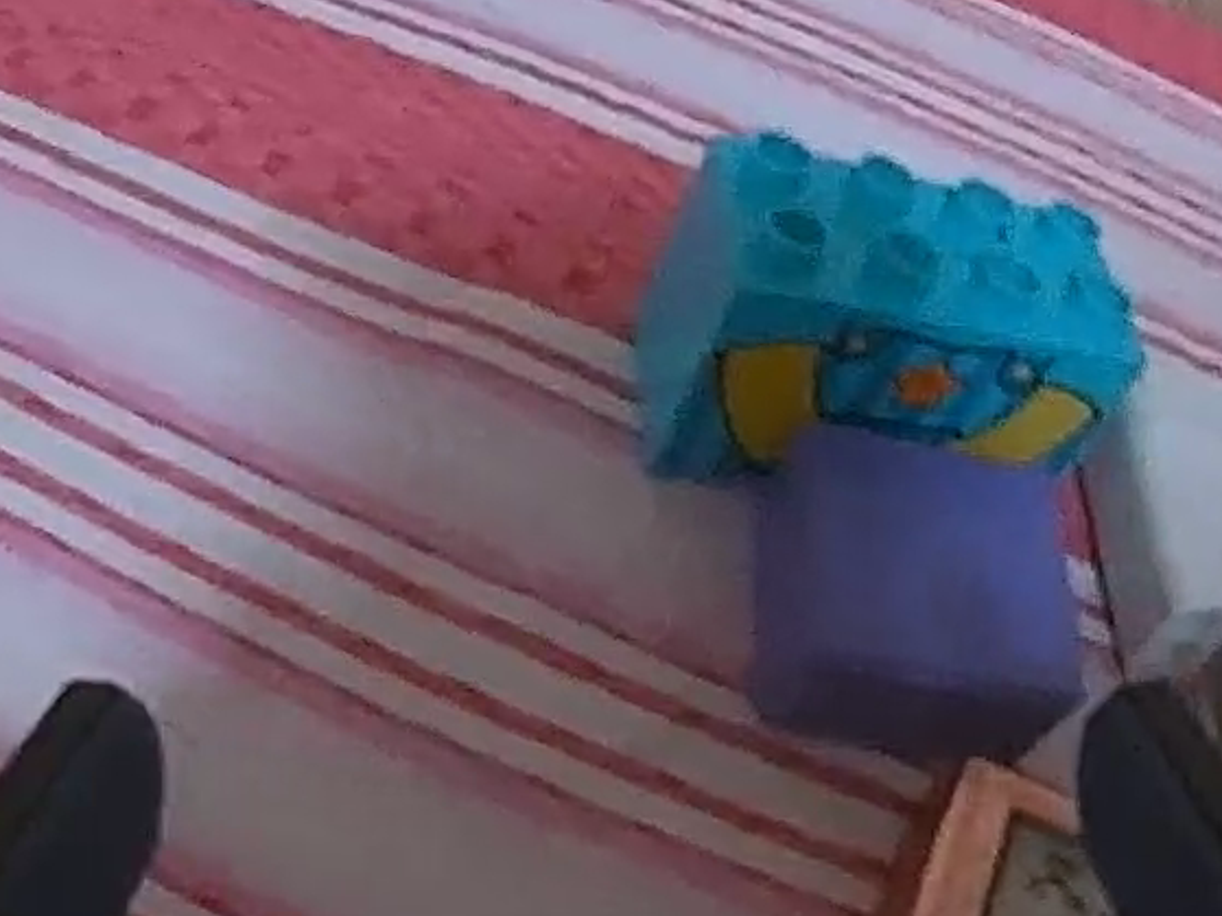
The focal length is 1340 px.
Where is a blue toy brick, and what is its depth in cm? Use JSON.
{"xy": [816, 294], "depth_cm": 16.7}
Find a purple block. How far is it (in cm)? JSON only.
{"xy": [912, 608], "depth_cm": 16.0}
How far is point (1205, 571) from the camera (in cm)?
17.6
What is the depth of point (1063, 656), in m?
0.160
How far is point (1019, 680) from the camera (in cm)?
15.7
